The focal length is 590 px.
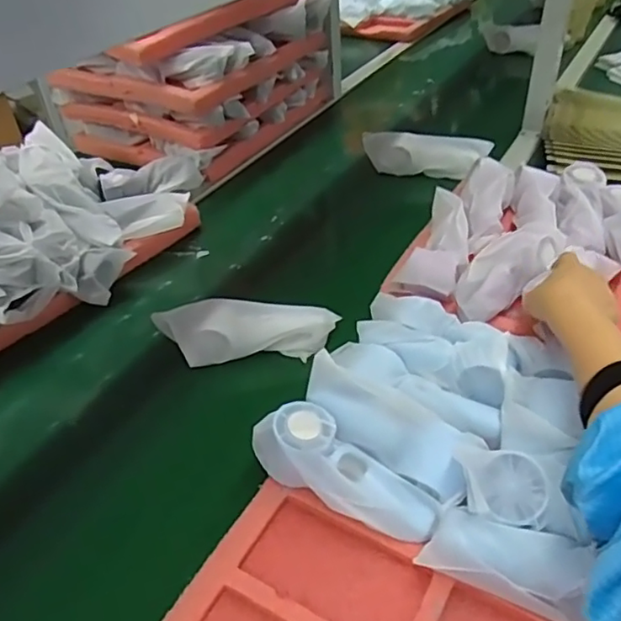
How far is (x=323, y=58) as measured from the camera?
1190 mm

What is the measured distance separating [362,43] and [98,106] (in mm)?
849

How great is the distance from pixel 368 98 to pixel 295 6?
1.306m

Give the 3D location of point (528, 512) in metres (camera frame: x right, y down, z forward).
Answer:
(0.163, 0.152, 0.440)

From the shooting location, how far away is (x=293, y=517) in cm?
50.2

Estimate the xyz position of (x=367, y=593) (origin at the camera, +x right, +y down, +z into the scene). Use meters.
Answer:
(0.044, 0.219, 0.454)

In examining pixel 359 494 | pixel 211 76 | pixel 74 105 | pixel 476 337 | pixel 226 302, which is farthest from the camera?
pixel 74 105

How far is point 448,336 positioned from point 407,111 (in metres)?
1.866

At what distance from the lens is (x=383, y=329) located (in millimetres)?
599

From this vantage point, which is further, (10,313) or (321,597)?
(10,313)

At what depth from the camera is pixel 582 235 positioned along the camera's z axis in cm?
72.0

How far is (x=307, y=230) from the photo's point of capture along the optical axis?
130.2 centimetres

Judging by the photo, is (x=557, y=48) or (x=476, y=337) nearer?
(x=476, y=337)

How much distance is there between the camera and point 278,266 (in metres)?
1.270

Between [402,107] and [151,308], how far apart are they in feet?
5.688

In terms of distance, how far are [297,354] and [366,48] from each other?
1.229 meters

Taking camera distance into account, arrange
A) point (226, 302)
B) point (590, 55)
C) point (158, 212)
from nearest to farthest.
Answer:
point (226, 302) → point (158, 212) → point (590, 55)

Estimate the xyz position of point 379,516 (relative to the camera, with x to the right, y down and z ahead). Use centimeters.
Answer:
(5.5, 16.5, 47.2)

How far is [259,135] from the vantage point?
109.2 cm

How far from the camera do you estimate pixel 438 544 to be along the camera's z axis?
0.444 meters

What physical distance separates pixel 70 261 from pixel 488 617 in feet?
1.986

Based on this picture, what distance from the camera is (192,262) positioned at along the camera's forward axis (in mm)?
881

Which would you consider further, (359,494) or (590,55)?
(590,55)
